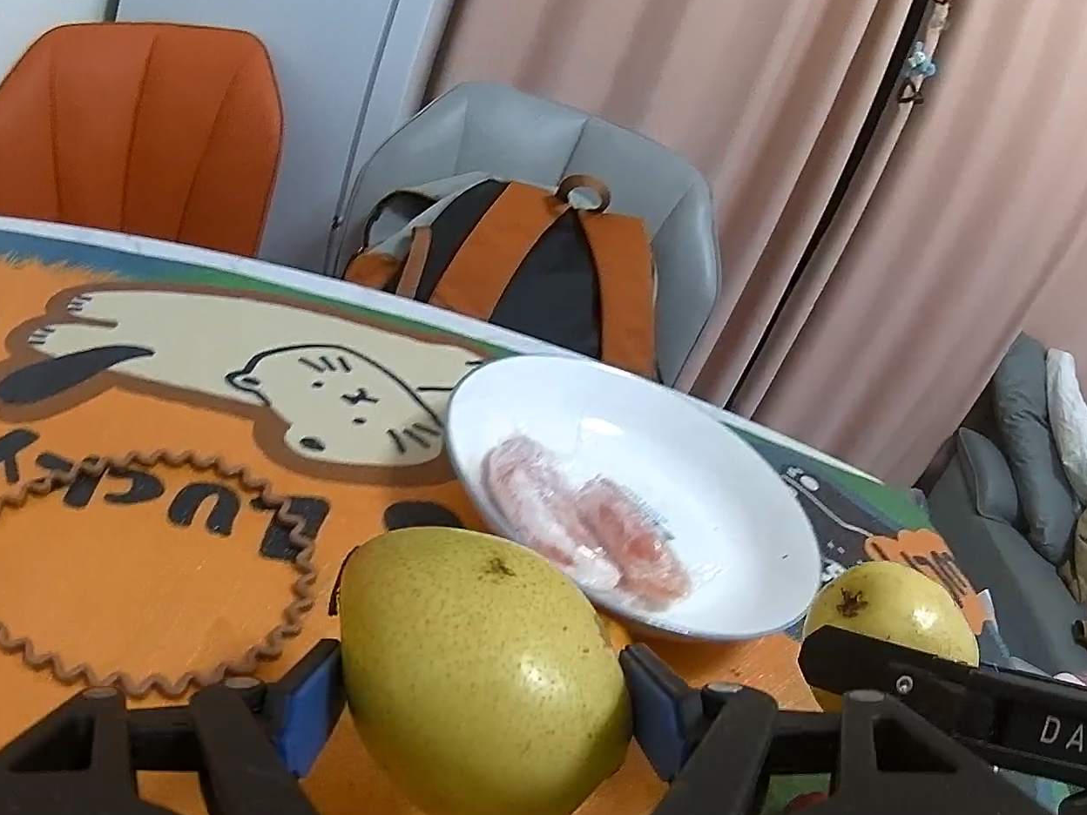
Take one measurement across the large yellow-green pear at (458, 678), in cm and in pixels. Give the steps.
True span: about 5.4 cm
Endpoints: (346, 686), (619, 668)
Span in pixels = sqrt((619 - 346)^2 + (686 - 668)^2) = 274 px
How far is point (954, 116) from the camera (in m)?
1.088
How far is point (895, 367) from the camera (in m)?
1.569
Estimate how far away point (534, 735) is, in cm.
11.0
